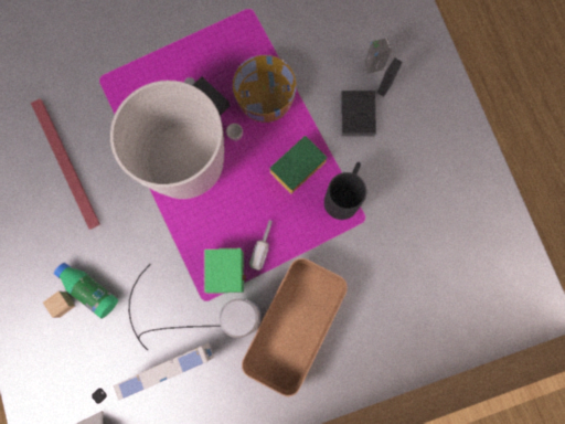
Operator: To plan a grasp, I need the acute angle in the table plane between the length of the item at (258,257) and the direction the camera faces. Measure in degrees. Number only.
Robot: 20
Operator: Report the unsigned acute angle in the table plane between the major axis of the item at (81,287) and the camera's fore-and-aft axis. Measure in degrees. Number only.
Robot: 51
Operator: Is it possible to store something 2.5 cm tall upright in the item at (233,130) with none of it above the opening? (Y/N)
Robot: N
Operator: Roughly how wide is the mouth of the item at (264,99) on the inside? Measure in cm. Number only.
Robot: 12.2
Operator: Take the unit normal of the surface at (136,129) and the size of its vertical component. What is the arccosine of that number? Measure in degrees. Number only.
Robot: 84
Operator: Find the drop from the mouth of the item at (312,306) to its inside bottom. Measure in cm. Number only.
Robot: 7.0
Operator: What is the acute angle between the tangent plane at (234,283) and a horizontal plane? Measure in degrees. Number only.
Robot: 0
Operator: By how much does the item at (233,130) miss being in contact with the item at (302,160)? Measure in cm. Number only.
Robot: 9.2
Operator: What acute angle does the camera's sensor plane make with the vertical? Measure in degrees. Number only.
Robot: 79
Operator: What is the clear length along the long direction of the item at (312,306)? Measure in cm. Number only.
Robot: 22.7
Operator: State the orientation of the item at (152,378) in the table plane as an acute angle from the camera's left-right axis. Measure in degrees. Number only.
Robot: 23
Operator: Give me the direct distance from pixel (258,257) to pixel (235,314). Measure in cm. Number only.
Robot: 14.8
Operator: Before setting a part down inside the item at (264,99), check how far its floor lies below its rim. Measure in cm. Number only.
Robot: 5.5
